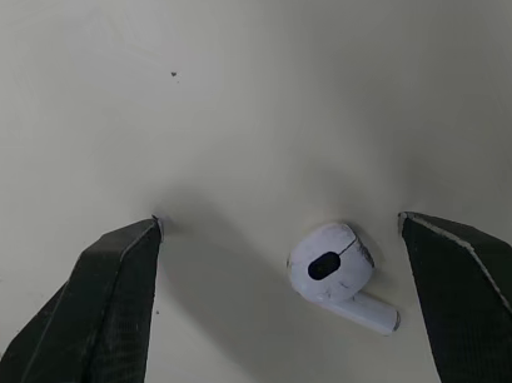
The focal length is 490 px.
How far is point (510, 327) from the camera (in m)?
0.064
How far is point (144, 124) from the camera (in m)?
0.097
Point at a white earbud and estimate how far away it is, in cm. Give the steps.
Location: (332, 265)
Opposite edges: (322, 305), (373, 265)
Size in the image = √((373 - 322)² + (305 - 265)²) = 65 px
Real size ≈ 1.4 cm
Distance from the camera = focal length · real size / size in the image = 490 · 1.4 / 65 = 10.6 cm
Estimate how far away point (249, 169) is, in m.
0.100
